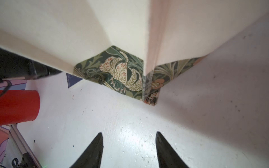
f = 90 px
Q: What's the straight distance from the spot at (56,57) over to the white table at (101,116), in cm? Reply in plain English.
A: It comes to 14.3 cm.
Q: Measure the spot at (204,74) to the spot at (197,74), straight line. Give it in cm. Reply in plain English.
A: About 0.9 cm, straight-line.
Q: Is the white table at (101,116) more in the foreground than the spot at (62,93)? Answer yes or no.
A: Yes
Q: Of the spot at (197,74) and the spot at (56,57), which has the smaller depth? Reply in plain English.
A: The spot at (56,57) is closest.
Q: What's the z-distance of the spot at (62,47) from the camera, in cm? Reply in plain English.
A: It's about 8.8 cm away.
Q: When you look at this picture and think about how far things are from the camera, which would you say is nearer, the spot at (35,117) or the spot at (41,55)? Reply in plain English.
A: The spot at (41,55) is closer to the camera.
